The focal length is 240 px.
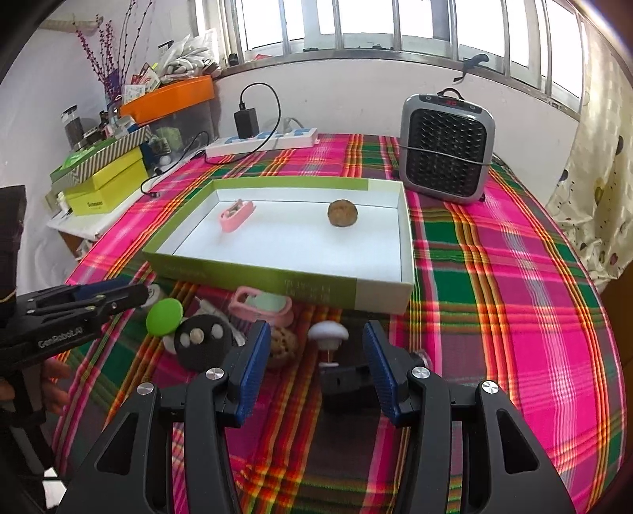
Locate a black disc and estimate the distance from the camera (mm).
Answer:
(203, 342), 147 mm

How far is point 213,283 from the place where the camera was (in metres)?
0.196

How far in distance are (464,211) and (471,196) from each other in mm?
22

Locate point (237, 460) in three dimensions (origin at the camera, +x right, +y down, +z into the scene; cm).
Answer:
(-4.5, 11.6, 10.4)

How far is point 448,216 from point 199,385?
0.279 meters

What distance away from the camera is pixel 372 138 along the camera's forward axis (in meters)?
0.477

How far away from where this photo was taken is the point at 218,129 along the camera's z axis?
633mm

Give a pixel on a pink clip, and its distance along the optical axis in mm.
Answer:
(235,213), 254 mm

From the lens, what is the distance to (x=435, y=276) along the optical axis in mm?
192

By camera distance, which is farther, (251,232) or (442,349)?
(251,232)

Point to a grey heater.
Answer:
[447, 146]

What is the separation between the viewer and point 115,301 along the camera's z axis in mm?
130

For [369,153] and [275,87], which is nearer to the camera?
[369,153]

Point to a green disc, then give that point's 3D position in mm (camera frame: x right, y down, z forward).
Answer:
[164,316], at (-108, 37, 148)

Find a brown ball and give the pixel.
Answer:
(343, 212)

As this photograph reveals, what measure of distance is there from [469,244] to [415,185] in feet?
0.341

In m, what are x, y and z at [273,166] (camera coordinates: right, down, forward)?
(-0.070, -0.168, 0.385)

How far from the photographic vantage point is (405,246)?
7.62 inches

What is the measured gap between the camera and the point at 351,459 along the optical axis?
4.08 inches

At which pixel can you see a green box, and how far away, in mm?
[276, 276], 167 mm

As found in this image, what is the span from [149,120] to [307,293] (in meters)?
0.632

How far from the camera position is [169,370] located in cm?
14.8
